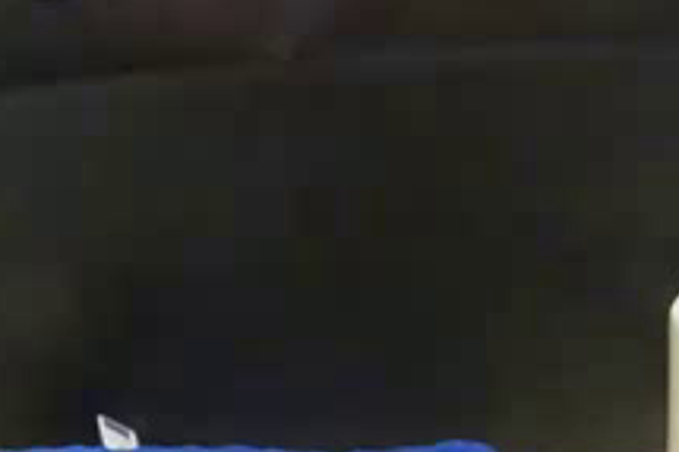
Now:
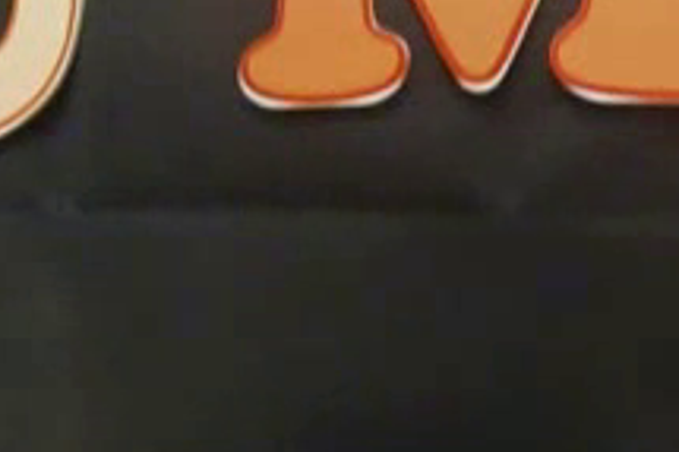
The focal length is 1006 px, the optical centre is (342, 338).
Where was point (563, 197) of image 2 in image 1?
[335, 41]
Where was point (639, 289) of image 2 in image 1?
[411, 127]
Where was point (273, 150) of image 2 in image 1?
[56, 27]
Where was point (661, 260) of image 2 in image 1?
[430, 97]
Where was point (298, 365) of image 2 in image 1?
[95, 234]
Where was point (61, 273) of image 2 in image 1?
out of view
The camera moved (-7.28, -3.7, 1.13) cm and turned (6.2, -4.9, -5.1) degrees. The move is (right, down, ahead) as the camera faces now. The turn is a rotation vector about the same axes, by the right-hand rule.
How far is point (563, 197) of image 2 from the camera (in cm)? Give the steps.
Same point in image 1: (335, 41)
Lens distortion: too large to triangulate
Depth by eye ≈ 56.6 cm
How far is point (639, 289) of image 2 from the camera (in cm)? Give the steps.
Same point in image 1: (411, 127)
Lens distortion: too large to triangulate
Depth by eye ≈ 55.8 cm
